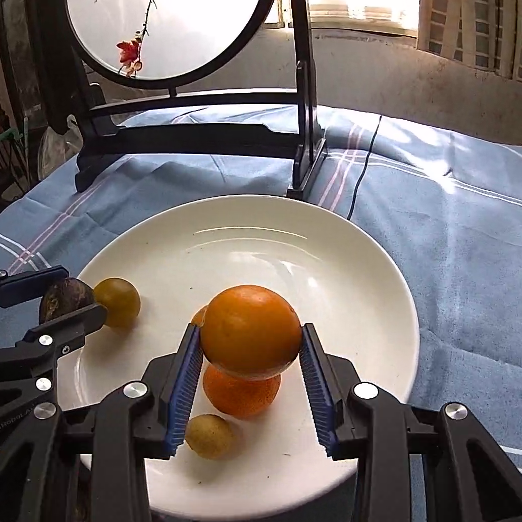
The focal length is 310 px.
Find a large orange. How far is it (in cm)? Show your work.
Position in the image: (251, 327)
Edge pixels: (239, 377), (263, 288)
Span in the image = sqrt((263 - 239)**2 + (377 - 288)**2) = 92 px
Real span ~ 3.5 cm
Distance from the camera = focal length * real span / span in the image = 310 * 3.5 / 92 = 11.8 cm
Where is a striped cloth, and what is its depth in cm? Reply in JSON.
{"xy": [506, 254], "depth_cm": 23.2}
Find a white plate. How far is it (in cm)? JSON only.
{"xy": [189, 252], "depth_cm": 27.6}
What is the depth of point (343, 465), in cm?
12.0
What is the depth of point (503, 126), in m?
0.667
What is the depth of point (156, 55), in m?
0.313
